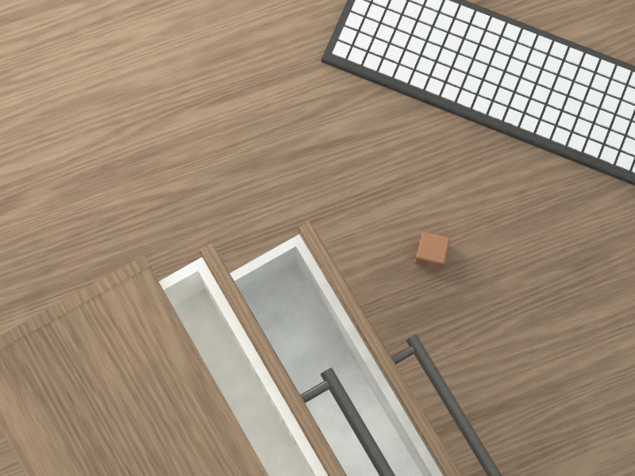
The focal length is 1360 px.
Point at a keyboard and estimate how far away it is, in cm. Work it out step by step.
Pixel: (495, 75)
Endpoints: (477, 123), (517, 21)
Apparent size = sqrt((517 - 477)^2 + (123 - 21)^2) = 110 px
Actual size: about 13.2 cm
Depth = focal length * actual size / apparent size = 1360 * 13.2 / 110 = 163.2 cm
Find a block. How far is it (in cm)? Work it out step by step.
Pixel: (432, 251)
Endpoints: (428, 266), (436, 235)
Apparent size = sqrt((436 - 428)^2 + (266 - 235)^2) = 32 px
Actual size: about 3.6 cm
Depth = focal length * actual size / apparent size = 1360 * 3.6 / 32 = 153.0 cm
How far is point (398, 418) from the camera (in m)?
1.171
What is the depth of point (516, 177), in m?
1.530
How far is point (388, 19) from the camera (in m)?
1.555
